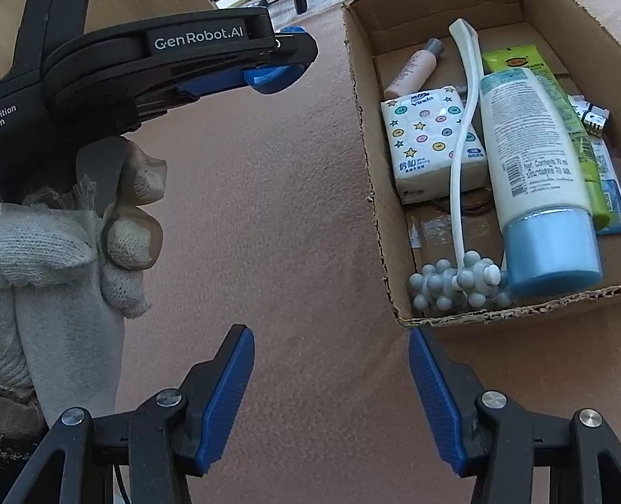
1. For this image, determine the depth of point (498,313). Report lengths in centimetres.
That's 10.7 cm.
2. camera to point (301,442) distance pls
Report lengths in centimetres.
The depth is 18.3 cm.
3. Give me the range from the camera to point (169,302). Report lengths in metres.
The camera is 0.277 m from point (169,302).
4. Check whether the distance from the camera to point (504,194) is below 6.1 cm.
No.
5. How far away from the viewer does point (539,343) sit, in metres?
It's 0.143 m away.
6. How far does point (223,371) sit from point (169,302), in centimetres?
The distance is about 21.0 cm.
